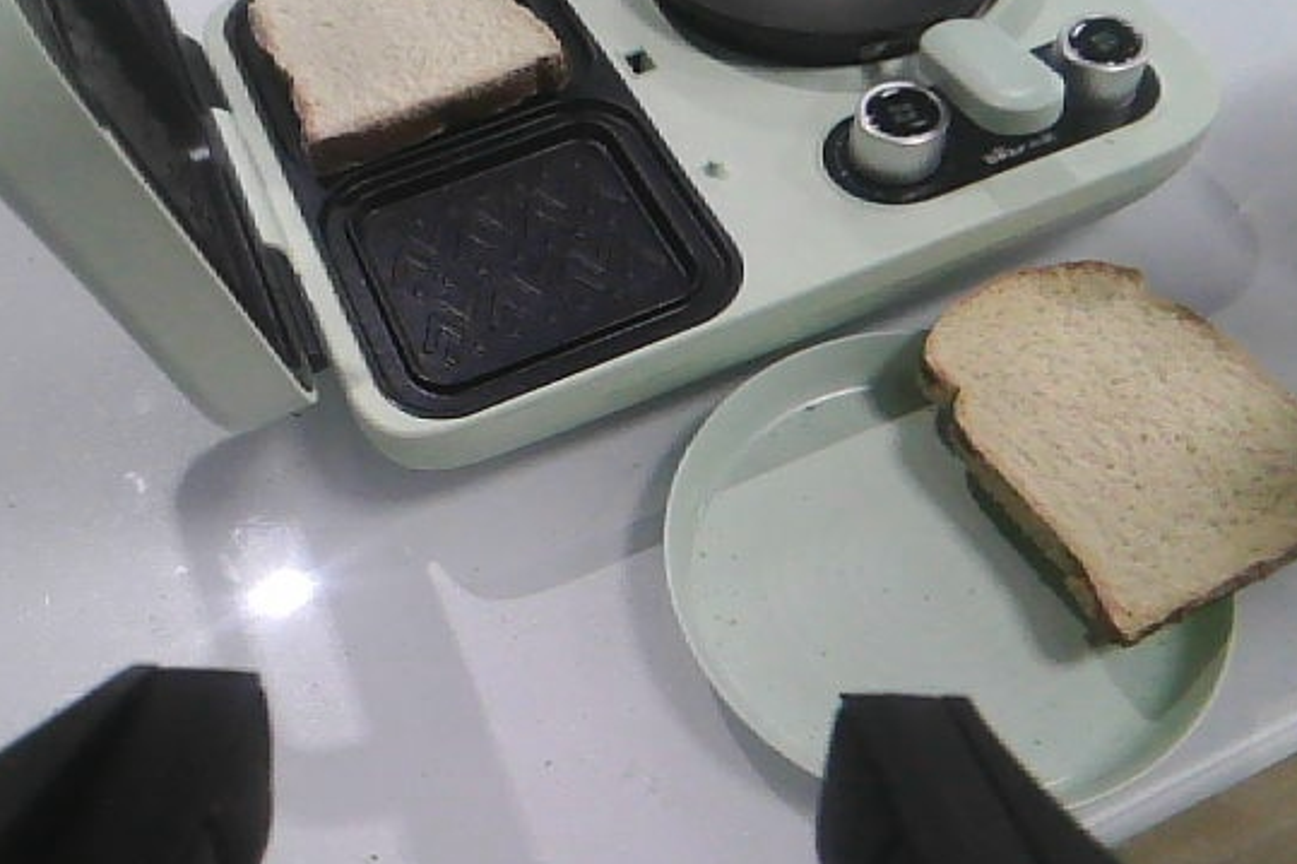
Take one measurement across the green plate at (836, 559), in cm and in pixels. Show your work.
Actual span ≈ 17.9 cm
Edge pixels: (708, 419), (1126, 782)
Span in pixels = √((1126 - 708)² + (782 - 419)²) = 554 px
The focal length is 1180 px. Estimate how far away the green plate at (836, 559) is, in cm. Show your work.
Depth = focal length × actual span / span in pixels = 1180 × 17.9 / 554 = 38.1 cm
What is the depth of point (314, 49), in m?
0.47
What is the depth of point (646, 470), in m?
0.45
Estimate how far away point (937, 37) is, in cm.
42.4
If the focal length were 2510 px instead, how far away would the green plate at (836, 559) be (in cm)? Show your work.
Depth = focal length × actual span / span in pixels = 2510 × 17.9 / 554 = 81.1 cm
